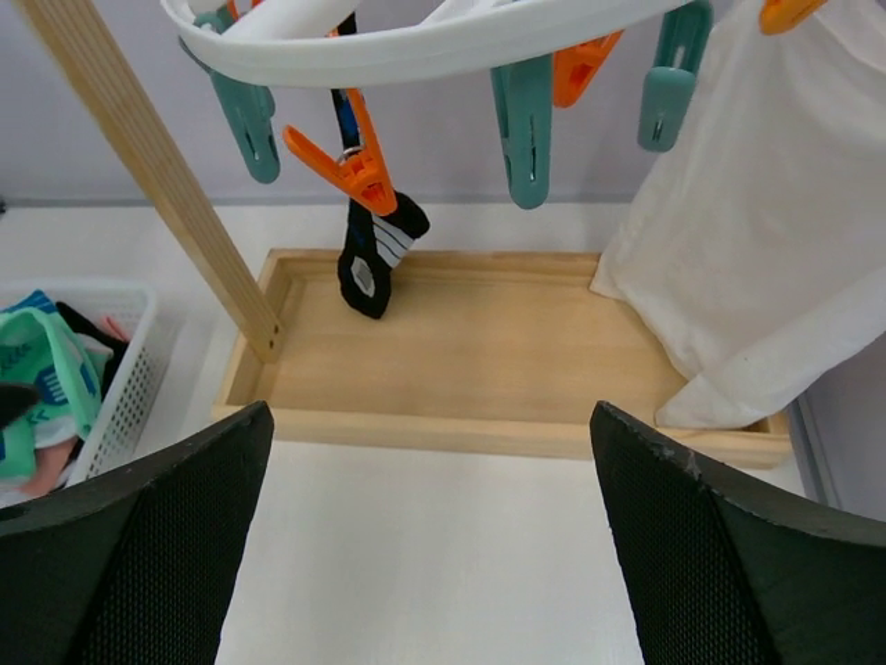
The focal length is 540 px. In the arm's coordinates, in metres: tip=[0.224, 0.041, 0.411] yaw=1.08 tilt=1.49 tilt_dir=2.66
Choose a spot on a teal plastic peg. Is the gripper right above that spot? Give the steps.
Teal plastic peg: pixel (669, 86)
Where the gripper would land: (477, 621)
Gap right in the image ≈ 0.083 m
Gap up in the image ≈ 0.106 m
Image right, in the arm's axes = (cos(yaw), sin(yaw)) = (cos(1.08), sin(1.08)) = (0.471, 0.882)
Image up, in the arm's axes = (-sin(yaw), cos(yaw)) = (-0.882, 0.471)
Move = gap right × image right + gap up × image up = 0.083 × (0.471, 0.882) + 0.106 × (-0.882, 0.471) = (-0.054, 0.123) m
New position = tip + move = (0.224, 0.041) + (-0.054, 0.123) = (0.170, 0.164) m
Distance to move = √((-0.054)² + 0.123²) = 0.134 m
Lined up (within 0.02 m)? 0.134 ≥ 0.02, so no
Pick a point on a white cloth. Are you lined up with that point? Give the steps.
White cloth: pixel (745, 255)
Where the gripper would land: (477, 621)
Gap right in the image ≈ 0.245 m
Gap up in the image ≈ 0.253 m
Image right, in the arm's axes = (cos(yaw), sin(yaw)) = (cos(1.08), sin(1.08)) = (0.471, 0.882)
Image up, in the arm's axes = (-sin(yaw), cos(yaw)) = (-0.882, 0.471)
Move = gap right × image right + gap up × image up = 0.245 × (0.471, 0.882) + 0.253 × (-0.882, 0.471) = (-0.108, 0.335) m
New position = tip + move = (0.224, 0.041) + (-0.108, 0.335) = (0.116, 0.376) m
Distance to move = √((-0.108)² + 0.335²) = 0.352 m
Lined up (within 0.02 m)? 0.352 ≥ 0.02, so no
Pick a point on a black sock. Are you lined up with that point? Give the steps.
Black sock: pixel (377, 241)
Where the gripper would land: (477, 621)
Gap right in the image ≈ -0.083 m
Gap up in the image ≈ 0.321 m
Image right, in the arm's axes = (cos(yaw), sin(yaw)) = (cos(1.08), sin(1.08)) = (0.471, 0.882)
Image up, in the arm's axes = (-sin(yaw), cos(yaw)) = (-0.882, 0.471)
Move = gap right × image right + gap up × image up = -0.083 × (0.471, 0.882) + 0.321 × (-0.882, 0.471) = (-0.322, 0.078) m
New position = tip + move = (0.224, 0.041) + (-0.322, 0.078) = (-0.098, 0.119) m
Distance to move = √((-0.322)² + 0.078²) = 0.331 m
Lined up (within 0.02 m)? 0.331 ≥ 0.02, so no
